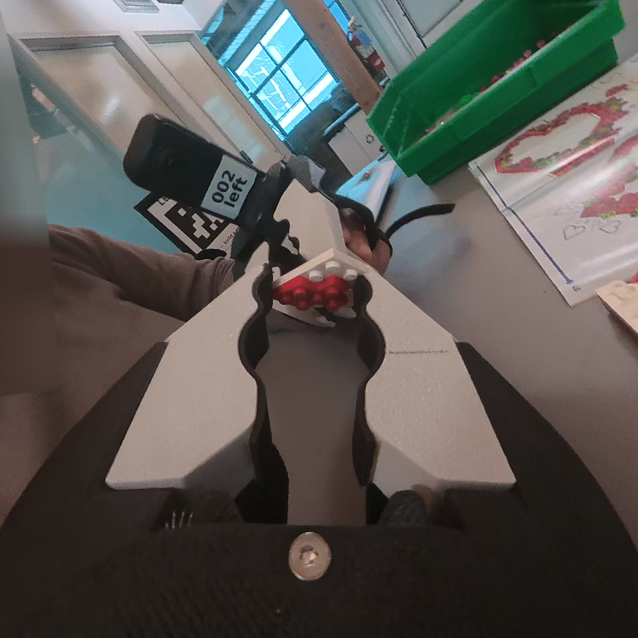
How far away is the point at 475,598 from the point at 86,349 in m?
0.332

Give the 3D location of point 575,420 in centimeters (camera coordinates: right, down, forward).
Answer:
(9.2, 3.6, 13.6)

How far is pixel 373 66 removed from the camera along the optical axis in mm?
2582

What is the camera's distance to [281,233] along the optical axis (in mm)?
235

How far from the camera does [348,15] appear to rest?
478.4 cm

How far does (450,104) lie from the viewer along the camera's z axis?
0.568 metres

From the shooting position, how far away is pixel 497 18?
498mm

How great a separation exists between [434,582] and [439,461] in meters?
0.021

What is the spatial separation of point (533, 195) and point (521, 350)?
0.440 ft

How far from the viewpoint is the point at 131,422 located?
0.074 m

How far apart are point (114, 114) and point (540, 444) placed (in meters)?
3.178

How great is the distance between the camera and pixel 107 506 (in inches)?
2.40

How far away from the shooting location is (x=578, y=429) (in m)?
0.133

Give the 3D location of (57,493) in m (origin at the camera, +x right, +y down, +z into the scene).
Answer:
(-0.044, 0.029, 0.063)

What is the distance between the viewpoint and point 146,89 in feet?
9.369

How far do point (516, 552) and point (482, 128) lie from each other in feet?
1.305

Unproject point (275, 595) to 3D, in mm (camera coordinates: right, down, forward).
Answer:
(-6, 35, 48)

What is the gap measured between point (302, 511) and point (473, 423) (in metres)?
0.149
